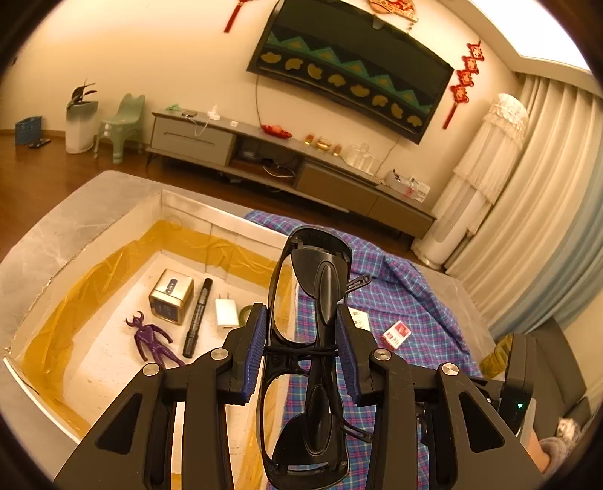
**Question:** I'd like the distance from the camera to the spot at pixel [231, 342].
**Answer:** 8.5cm

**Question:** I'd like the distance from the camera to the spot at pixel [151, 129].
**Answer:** 144.2cm

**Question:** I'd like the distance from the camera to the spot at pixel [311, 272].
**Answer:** 12.4cm

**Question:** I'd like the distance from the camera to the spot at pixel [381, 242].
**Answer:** 179.5cm

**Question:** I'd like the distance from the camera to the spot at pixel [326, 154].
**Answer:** 159.0cm

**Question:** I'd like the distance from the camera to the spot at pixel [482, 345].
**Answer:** 48.3cm

